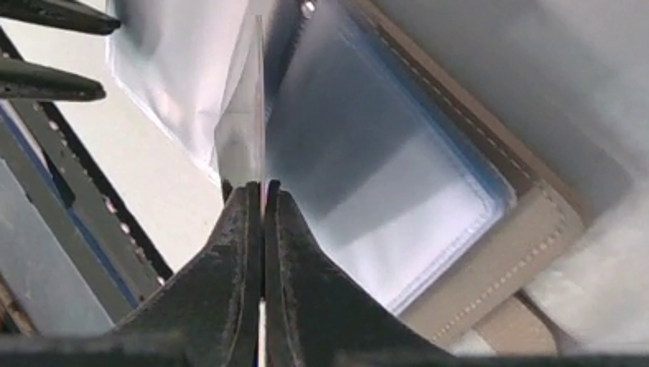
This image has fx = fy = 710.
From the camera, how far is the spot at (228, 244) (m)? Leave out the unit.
0.108
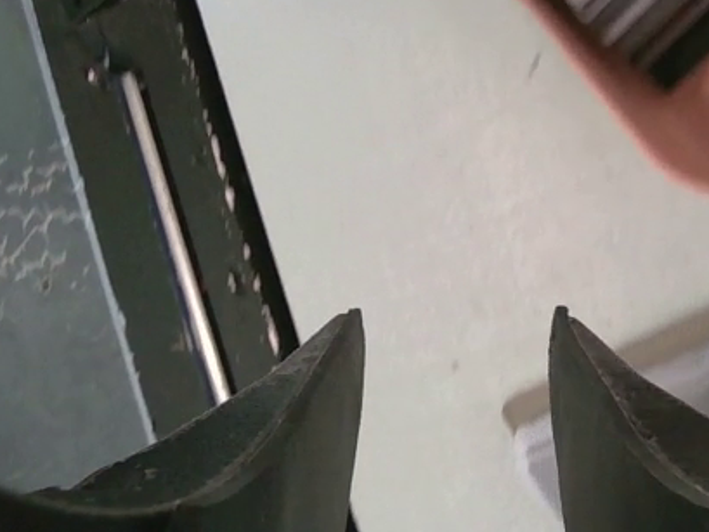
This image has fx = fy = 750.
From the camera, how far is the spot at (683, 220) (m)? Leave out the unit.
0.260
